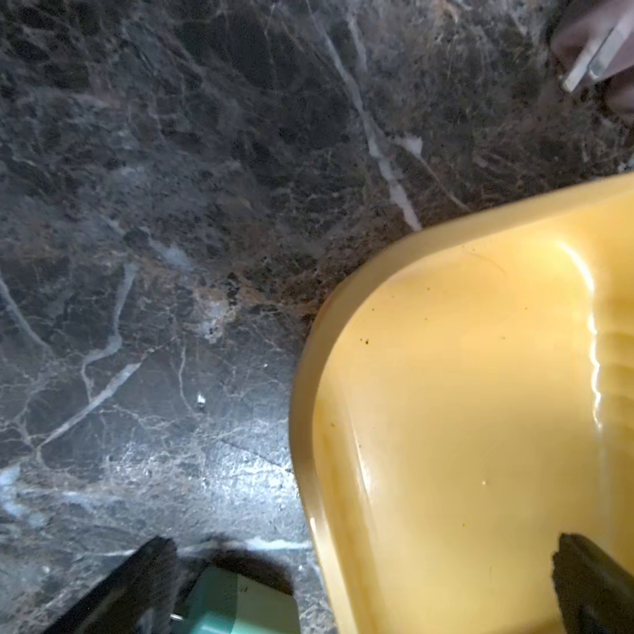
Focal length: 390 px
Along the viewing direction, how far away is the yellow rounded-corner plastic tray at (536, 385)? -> Close to 186 mm.
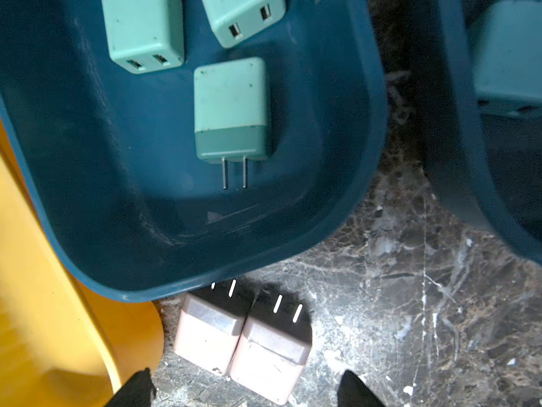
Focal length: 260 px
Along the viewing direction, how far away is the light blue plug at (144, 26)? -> Close to 145 mm.
